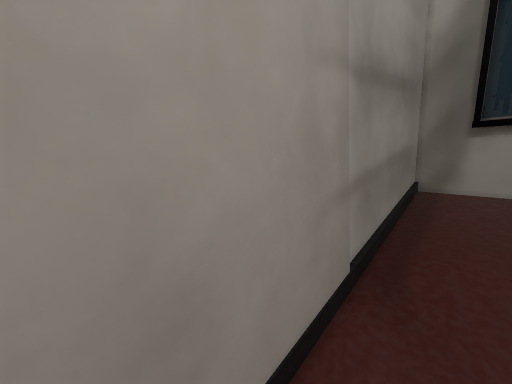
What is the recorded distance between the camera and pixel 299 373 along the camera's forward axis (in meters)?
0.886

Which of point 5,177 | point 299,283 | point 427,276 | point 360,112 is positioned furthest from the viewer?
point 427,276

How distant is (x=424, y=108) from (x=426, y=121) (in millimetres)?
144

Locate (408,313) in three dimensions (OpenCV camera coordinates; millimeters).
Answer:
(750, 597, 1090)

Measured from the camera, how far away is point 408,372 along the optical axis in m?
0.844

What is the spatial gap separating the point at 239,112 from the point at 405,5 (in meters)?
1.957

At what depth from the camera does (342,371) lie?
874mm

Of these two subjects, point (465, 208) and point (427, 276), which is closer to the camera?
point (427, 276)

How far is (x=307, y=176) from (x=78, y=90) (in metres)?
0.673

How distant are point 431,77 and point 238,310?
300.1 cm

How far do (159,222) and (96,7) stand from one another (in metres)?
0.353

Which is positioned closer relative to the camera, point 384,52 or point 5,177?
point 5,177

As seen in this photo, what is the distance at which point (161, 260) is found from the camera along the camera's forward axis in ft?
1.455

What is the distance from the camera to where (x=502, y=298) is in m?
1.110

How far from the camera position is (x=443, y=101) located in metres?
2.336

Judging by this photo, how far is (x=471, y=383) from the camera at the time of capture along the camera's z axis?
78.8 centimetres

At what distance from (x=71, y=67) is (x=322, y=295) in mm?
1118

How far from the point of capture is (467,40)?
2107 millimetres

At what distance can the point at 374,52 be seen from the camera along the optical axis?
49.90 inches

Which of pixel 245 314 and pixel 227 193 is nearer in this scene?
pixel 227 193

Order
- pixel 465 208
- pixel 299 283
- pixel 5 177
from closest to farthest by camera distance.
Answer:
1. pixel 5 177
2. pixel 299 283
3. pixel 465 208

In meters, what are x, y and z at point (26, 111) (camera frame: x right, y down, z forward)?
(-0.299, -0.105, 0.289)

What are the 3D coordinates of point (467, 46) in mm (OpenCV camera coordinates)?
(2019, -1389, 2117)
